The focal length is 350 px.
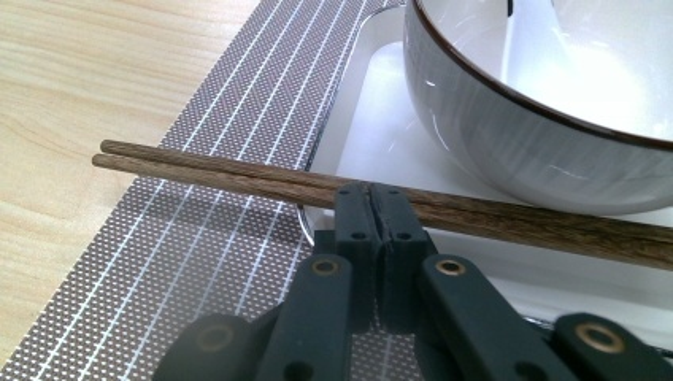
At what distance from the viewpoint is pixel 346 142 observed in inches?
5.89

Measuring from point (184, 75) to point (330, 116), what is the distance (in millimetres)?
92

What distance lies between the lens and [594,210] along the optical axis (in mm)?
94

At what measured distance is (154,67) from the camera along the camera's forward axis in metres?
0.181

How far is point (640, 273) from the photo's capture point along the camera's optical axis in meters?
0.121

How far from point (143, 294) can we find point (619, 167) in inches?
5.55

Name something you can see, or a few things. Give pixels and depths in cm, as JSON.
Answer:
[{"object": "chopsticks", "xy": [238, 175], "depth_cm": 10.8}, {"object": "tray", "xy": [373, 119], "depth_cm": 15.7}, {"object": "bowl", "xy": [507, 135], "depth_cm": 8.3}]

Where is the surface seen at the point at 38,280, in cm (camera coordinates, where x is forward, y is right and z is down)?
(12.1, -10.5, 3.1)

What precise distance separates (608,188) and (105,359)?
149 millimetres

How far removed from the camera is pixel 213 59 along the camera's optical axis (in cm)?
18.5

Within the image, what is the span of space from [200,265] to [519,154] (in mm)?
107

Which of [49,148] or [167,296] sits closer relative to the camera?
[167,296]

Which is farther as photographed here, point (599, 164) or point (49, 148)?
point (49, 148)

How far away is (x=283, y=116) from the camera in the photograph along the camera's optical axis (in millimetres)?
162

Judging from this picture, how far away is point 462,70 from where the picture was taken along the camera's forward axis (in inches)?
3.22

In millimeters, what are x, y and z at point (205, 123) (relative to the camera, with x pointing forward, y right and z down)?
(159, -60, -32)

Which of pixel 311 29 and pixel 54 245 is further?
pixel 311 29

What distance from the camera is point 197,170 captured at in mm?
110
